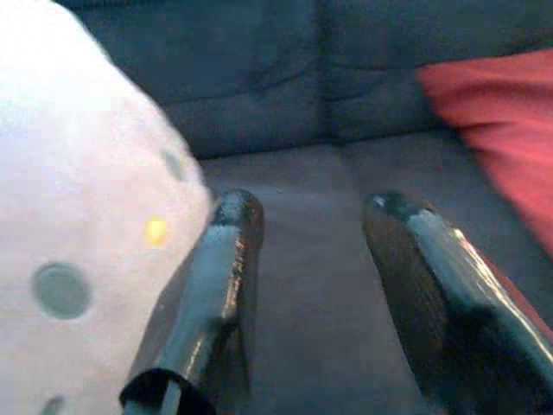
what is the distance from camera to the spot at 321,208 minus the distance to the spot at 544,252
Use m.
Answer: 0.124
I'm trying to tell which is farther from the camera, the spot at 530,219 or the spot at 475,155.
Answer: spot at 475,155
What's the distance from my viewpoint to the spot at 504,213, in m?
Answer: 0.459
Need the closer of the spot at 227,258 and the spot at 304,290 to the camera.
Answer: spot at 227,258
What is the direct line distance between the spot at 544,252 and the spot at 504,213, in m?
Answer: 0.070
